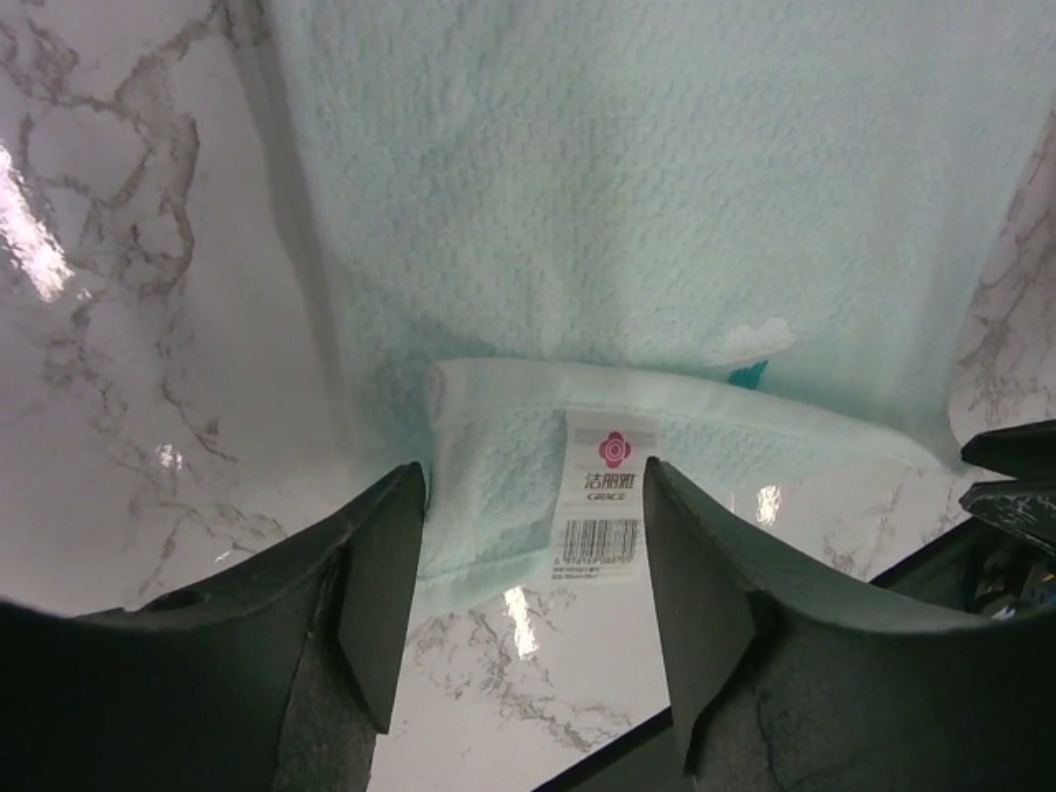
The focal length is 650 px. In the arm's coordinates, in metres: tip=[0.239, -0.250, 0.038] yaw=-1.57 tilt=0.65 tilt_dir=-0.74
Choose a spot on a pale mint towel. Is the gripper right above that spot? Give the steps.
Pale mint towel: at (672, 193)
Where the gripper would land: (499, 447)
Offset right in the image ≈ 0.053 m
Offset up in the image ≈ 0.058 m
Image right, in the arm's axes = (cos(yaw), sin(yaw)) = (cos(-1.57), sin(-1.57)) = (0.001, -1.000)
Image up, in the arm's axes = (-sin(yaw), cos(yaw)) = (1.000, 0.001)
Move = offset right × image right + offset up × image up = 0.053 × (0.001, -1.000) + 0.058 × (1.000, 0.001) = (0.058, -0.053) m
Target = tip + move = (0.239, -0.250) + (0.058, -0.053) = (0.297, -0.303) m
Length of the move = √(0.058² + (-0.053)²) = 0.079 m
Lined up (within 0.02 m)? 0.079 ≥ 0.02, so no
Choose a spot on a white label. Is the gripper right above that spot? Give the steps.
White label: at (599, 528)
Where the gripper would land: (499, 447)
Offset right in the image ≈ 0.028 m
Offset up in the image ≈ -0.030 m
Image right, in the arm's axes = (cos(yaw), sin(yaw)) = (cos(-1.57), sin(-1.57)) = (0.001, -1.000)
Image up, in the arm's axes = (-sin(yaw), cos(yaw)) = (1.000, 0.001)
Move = offset right × image right + offset up × image up = 0.028 × (0.001, -1.000) + (-0.030) × (1.000, 0.001) = (-0.030, -0.028) m
Target = tip + move = (0.239, -0.250) + (-0.030, -0.028) = (0.209, -0.278) m
Length of the move = √((-0.030)² + (-0.028)²) = 0.041 m
Lined up (within 0.02 m)? 0.041 ≥ 0.02, so no
